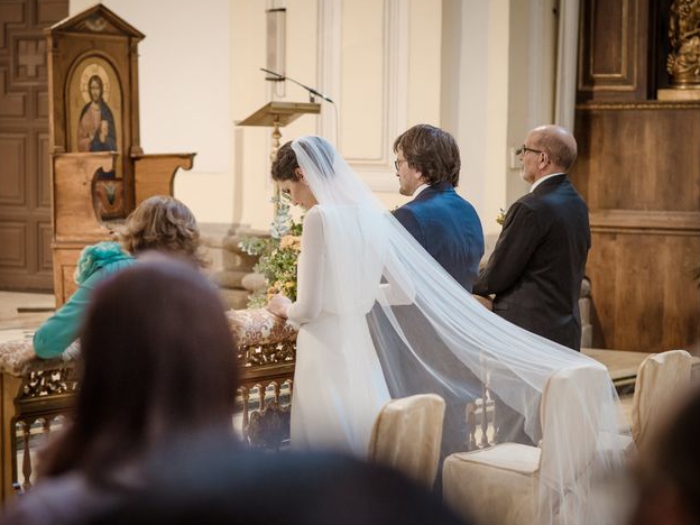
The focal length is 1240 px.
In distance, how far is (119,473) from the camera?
114cm

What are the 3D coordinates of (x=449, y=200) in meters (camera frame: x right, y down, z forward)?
(0.34, -0.21, 4.19)

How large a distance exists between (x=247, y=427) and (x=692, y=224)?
5.42 metres

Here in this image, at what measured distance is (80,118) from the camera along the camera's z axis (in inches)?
344

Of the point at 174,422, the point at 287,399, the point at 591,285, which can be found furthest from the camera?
the point at 591,285

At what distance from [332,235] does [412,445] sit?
80 cm

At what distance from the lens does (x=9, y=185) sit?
11.9 metres

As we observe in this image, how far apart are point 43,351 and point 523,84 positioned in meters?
6.05

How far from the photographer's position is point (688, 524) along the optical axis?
944mm

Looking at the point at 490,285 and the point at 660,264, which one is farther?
the point at 660,264

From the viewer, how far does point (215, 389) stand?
4.31ft

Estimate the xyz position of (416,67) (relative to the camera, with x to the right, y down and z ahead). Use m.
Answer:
(0.49, -1.43, 9.14)

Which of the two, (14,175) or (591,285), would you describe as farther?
(14,175)

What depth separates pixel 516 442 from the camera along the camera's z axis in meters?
4.27

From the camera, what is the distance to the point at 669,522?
952mm

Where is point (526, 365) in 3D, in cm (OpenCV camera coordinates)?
(56, 32, 393)

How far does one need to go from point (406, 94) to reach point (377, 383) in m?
5.47

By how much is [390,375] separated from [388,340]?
11 centimetres

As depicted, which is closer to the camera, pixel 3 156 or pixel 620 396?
pixel 620 396

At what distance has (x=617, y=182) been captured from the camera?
30.3ft

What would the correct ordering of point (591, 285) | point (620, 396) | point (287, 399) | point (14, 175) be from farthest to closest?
1. point (14, 175)
2. point (591, 285)
3. point (620, 396)
4. point (287, 399)

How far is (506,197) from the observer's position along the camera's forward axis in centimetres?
891

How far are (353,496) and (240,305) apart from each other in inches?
340
